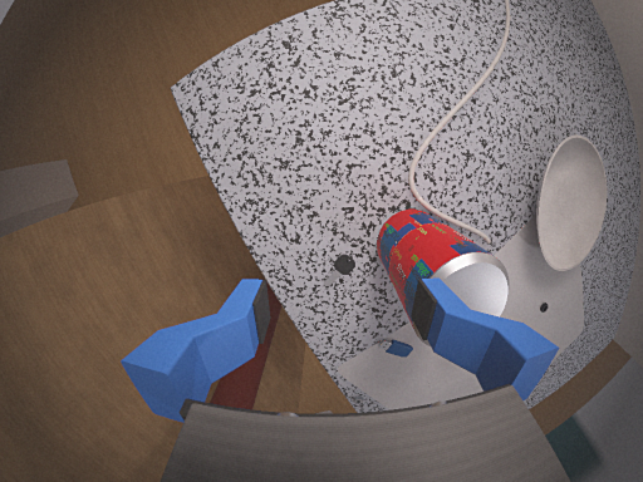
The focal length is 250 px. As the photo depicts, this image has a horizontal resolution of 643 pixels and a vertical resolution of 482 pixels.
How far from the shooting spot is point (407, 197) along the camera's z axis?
223 millimetres

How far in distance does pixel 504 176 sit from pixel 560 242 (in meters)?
0.139

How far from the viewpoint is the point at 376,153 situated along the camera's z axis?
0.212 metres

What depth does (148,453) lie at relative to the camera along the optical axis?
231mm

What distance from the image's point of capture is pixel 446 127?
0.200 meters

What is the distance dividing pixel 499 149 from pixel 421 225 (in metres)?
0.142

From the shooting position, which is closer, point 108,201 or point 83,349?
point 83,349

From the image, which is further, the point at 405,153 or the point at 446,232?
the point at 405,153

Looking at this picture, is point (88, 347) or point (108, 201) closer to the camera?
point (88, 347)

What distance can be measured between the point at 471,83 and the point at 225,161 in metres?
0.255

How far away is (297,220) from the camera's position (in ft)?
0.764

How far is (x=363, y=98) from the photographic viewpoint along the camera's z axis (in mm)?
196

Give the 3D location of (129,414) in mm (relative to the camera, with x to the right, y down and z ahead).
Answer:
(-308, 279, 249)

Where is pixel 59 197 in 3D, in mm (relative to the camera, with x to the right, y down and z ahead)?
(-1402, -232, 800)

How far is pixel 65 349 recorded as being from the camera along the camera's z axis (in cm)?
20.1

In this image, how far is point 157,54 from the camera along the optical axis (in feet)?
2.411

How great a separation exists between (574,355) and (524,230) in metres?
0.431
